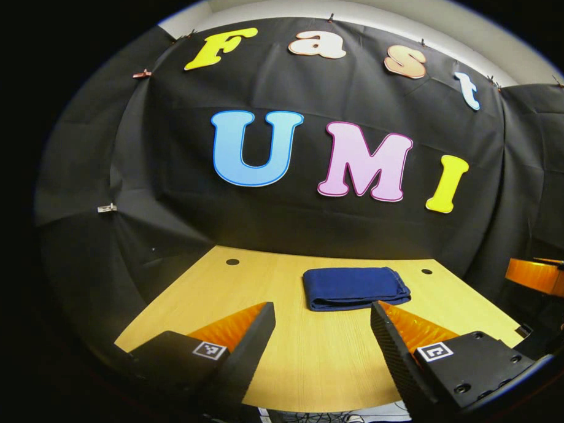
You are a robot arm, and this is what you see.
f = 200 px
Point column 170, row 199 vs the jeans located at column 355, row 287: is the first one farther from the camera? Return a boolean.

true

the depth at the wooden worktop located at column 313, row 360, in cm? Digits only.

32.9

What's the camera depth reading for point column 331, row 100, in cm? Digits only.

57.9

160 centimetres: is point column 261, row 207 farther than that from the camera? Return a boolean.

false

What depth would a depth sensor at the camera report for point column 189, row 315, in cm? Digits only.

44.5

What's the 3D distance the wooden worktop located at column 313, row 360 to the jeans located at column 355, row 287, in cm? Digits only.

33.2

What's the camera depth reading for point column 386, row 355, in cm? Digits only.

7.8

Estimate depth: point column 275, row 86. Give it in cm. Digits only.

57.7

